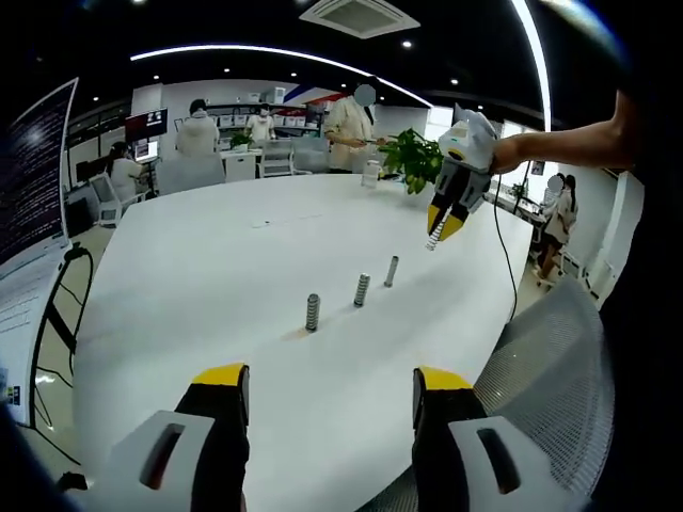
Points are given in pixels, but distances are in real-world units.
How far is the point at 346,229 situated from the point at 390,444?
515 millimetres

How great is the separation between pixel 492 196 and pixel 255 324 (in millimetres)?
3632

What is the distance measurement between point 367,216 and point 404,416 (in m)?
0.619

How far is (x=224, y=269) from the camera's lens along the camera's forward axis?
390 mm

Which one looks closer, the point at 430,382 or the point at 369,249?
the point at 430,382

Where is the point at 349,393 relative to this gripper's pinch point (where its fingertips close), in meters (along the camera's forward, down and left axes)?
(0.108, 0.083, -0.012)

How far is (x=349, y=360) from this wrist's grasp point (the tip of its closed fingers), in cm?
15.9

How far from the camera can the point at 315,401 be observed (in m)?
0.210

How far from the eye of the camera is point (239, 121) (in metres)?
4.332

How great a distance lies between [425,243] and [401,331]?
1.160 ft

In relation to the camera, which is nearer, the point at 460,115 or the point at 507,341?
the point at 507,341

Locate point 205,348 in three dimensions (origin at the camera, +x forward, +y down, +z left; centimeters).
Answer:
(24.2, 10.6, 16.8)

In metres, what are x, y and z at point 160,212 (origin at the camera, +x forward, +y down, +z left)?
(0.616, -0.193, 0.632)

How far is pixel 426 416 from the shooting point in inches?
2.66

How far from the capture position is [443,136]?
24.4 cm

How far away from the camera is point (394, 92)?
5203 millimetres

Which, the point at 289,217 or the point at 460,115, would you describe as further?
the point at 460,115

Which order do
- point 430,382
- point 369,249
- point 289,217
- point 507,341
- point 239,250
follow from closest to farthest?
point 430,382 → point 507,341 → point 239,250 → point 369,249 → point 289,217

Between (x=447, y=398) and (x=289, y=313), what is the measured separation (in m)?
0.273

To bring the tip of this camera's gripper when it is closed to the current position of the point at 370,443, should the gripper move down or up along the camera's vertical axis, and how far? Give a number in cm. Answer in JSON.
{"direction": "down", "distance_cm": 11.9}

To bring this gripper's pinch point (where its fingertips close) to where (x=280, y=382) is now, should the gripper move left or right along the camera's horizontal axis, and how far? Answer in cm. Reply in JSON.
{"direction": "left", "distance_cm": 6.6}

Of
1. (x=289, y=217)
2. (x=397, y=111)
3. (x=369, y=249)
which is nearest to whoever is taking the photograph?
(x=369, y=249)

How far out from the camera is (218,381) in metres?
0.082

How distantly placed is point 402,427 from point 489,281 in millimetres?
434

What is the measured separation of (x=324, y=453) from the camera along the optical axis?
0.160m

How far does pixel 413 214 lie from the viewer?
0.808 m

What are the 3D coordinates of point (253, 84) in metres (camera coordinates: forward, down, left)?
(4.015, -4.566, 2.071)
